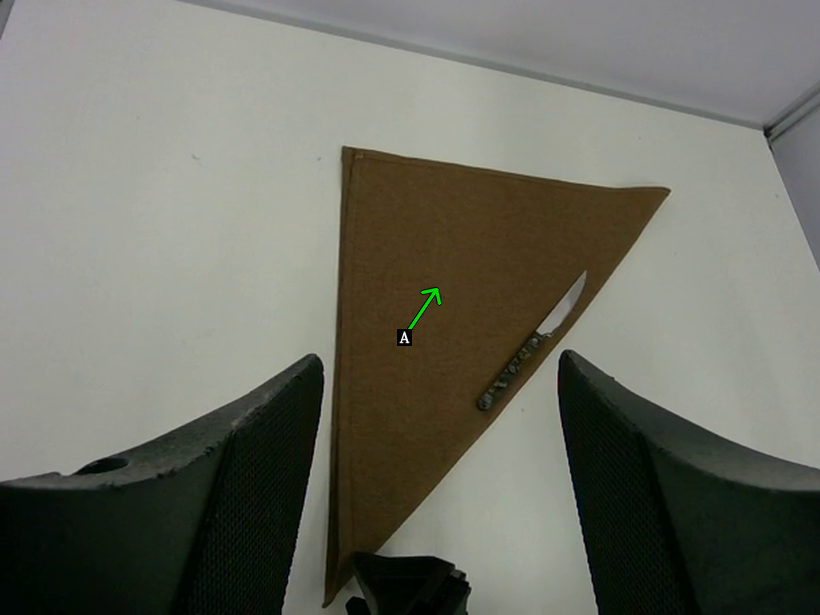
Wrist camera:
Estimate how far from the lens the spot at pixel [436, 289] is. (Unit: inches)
23.0 inches
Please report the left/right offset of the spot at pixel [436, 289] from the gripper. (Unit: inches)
Left 0.2 inches
